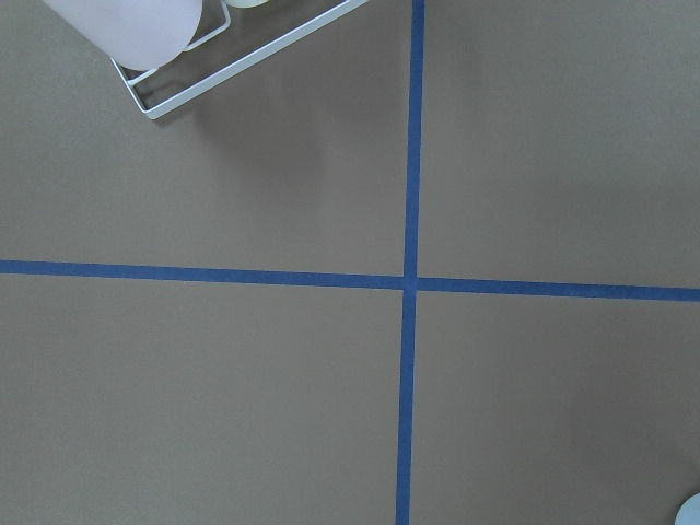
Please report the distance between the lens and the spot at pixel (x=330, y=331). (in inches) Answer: It's about 15.0 in away.
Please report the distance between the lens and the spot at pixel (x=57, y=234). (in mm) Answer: Depth: 391 mm.
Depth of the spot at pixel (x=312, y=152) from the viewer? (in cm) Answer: About 39.1 cm.
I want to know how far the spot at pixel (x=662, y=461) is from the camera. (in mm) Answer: The camera is 368 mm from the spot at pixel (x=662, y=461).
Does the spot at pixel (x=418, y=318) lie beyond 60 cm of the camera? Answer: No
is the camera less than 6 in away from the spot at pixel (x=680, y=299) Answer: No
